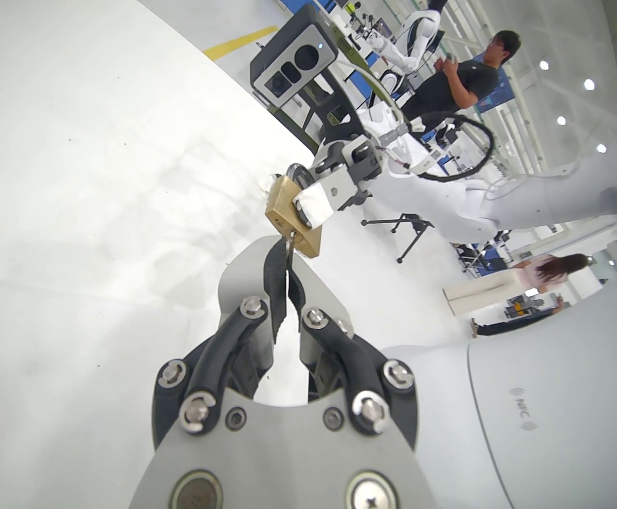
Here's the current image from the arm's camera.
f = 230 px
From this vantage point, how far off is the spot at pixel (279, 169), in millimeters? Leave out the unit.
446

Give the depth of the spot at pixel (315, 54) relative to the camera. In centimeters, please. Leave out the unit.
15.9

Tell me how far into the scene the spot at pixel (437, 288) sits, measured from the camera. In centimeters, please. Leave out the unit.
325.1

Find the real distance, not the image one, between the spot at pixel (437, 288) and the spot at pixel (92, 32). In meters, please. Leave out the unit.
3.875

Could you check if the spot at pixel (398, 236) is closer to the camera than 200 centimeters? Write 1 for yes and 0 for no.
0

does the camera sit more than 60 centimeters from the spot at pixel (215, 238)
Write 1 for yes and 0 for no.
0

